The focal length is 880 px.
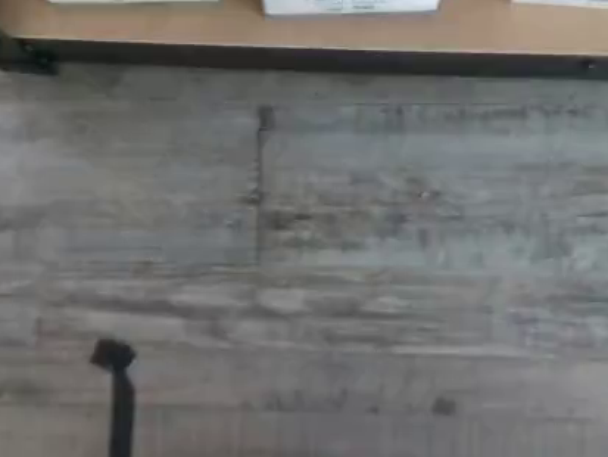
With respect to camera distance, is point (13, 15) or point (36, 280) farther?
point (36, 280)

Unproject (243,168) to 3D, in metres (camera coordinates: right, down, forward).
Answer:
(-0.050, -0.050, 0.737)

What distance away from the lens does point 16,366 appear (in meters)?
0.730

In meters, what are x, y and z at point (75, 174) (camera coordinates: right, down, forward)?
(-0.191, -0.045, 0.740)

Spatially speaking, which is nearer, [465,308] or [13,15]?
[13,15]

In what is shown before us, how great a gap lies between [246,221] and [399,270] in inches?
5.21

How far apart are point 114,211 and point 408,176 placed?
0.246 metres

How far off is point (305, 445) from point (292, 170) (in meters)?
0.226

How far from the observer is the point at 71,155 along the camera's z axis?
741mm

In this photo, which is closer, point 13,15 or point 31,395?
point 13,15

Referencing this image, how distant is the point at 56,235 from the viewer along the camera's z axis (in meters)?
0.736

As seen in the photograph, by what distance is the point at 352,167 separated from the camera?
0.735 meters

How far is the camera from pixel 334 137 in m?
0.738

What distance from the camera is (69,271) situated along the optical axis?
733 millimetres

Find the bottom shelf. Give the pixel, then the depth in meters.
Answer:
[242, 28], 0.665 meters

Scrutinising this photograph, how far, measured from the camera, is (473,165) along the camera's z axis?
0.735 m

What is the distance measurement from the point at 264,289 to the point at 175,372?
3.92 inches

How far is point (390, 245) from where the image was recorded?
0.729 metres
